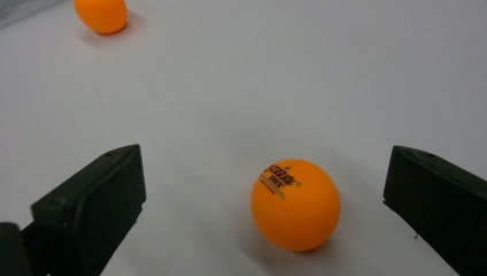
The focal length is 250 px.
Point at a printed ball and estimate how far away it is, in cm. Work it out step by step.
Pixel: (295, 204)
Opposite edges: (263, 172), (328, 237)
Size in pixels = √((328 - 263)² + (237 - 172)²) = 92 px
Actual size ≈ 3.8 cm
Distance = focal length × actual size / size in pixels = 250 × 3.8 / 92 = 10.3 cm
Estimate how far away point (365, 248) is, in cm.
12.0
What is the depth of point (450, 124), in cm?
15.8
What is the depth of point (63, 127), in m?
0.168
